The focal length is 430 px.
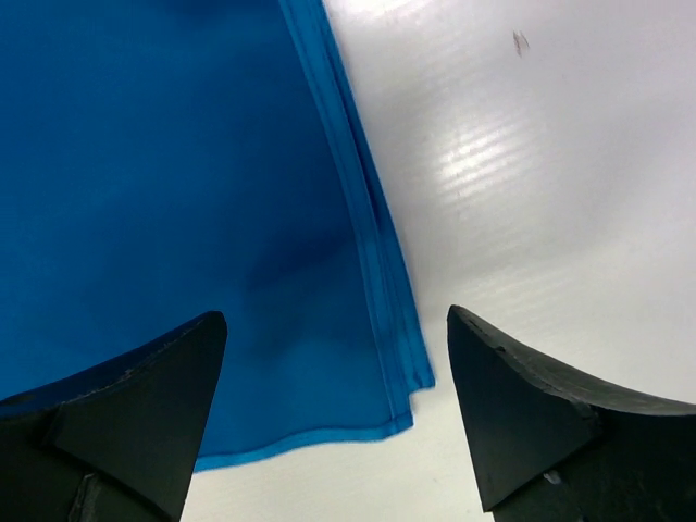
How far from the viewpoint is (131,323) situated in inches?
6.74

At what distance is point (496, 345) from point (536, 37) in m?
0.097

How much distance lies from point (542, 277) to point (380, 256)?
66 millimetres

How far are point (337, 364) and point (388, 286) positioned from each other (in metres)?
0.043

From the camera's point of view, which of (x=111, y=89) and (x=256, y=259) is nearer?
(x=111, y=89)

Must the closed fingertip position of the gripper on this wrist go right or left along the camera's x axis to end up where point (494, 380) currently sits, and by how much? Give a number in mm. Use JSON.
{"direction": "right", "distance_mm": 39}

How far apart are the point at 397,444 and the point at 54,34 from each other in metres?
0.207

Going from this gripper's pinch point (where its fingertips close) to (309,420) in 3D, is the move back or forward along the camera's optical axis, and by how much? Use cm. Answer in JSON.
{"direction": "forward", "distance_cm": 4.7}

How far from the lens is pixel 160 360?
0.098m

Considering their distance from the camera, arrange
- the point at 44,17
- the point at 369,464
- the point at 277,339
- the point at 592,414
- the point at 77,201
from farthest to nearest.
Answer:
1. the point at 369,464
2. the point at 277,339
3. the point at 77,201
4. the point at 44,17
5. the point at 592,414

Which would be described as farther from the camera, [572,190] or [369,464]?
[369,464]

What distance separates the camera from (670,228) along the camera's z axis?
0.162m

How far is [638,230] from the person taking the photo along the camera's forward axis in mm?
162

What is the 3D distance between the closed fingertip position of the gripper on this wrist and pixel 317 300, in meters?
0.022

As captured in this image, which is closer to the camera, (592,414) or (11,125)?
(592,414)

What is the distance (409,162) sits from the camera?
0.485 feet

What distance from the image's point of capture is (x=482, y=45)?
0.435ft

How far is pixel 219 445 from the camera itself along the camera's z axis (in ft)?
0.661

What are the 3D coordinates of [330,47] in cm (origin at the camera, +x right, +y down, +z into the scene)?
(-0.6, -6.6, 13.0)

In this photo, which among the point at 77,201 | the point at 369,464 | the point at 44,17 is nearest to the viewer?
the point at 44,17

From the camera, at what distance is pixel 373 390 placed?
0.190 m

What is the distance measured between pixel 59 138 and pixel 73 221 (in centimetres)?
2.9

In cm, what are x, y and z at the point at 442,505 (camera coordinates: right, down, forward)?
(4.9, 12.8, 22.7)

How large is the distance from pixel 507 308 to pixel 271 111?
11.8cm

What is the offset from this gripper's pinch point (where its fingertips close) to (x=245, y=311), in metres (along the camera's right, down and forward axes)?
(-0.036, 0.000, 0.022)

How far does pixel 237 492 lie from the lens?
0.216 metres

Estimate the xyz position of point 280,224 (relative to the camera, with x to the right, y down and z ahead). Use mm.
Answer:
(-25, -14, 155)
